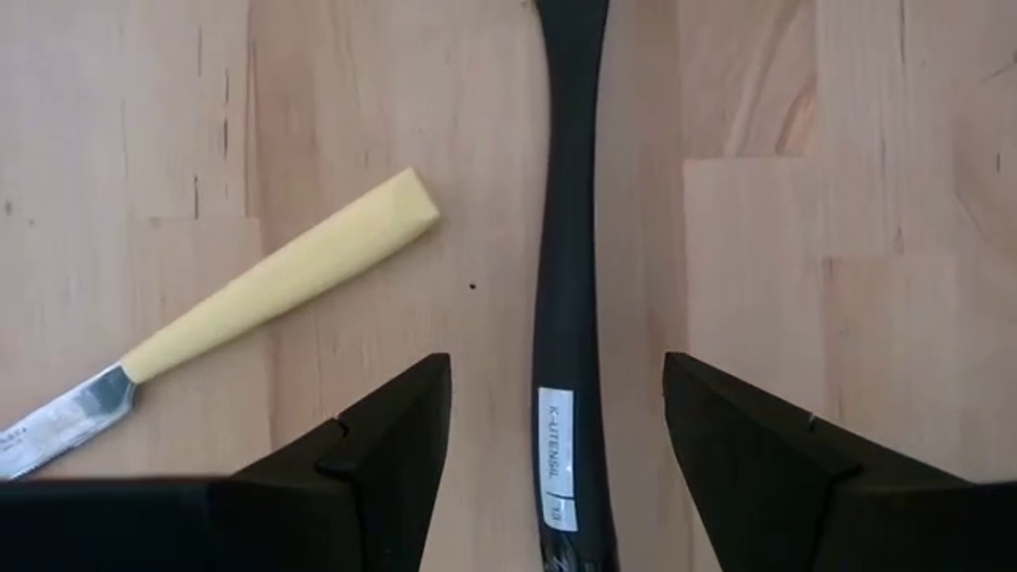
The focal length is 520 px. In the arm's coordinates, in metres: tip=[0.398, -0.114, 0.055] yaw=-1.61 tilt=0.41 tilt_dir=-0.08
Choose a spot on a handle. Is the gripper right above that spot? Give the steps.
Handle: pixel (574, 272)
Spot straight below the gripper: (546, 365)
Error right in the image ≈ 0.009 m
Error up in the image ≈ 0.027 m
Image right, in the arm's axes = (cos(yaw), sin(yaw)) = (cos(-1.61), sin(-1.61)) = (-0.039, -0.999)
Image up, in the arm's axes = (-sin(yaw), cos(yaw)) = (0.999, -0.039)
Move = error right × image right + error up × image up = 0.009 × (-0.039, -0.999) + 0.027 × (0.999, -0.039) = (0.027, -0.010) m
Goal = tip + move = (0.398, -0.114) + (0.027, -0.010) = (0.425, -0.124) m
Distance to move = √(0.027² + (-0.010)²) = 0.029 m
Lined up (within 0.02 m)? 0.029 ≥ 0.02, so no
